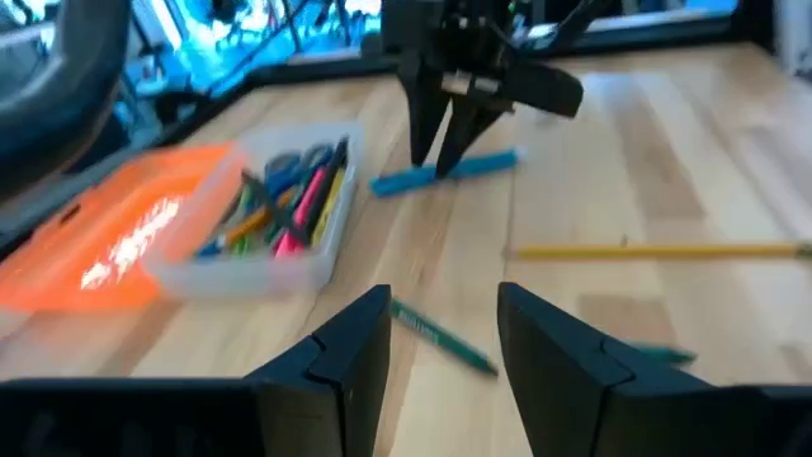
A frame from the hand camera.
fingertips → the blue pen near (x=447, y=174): 9.8 in.
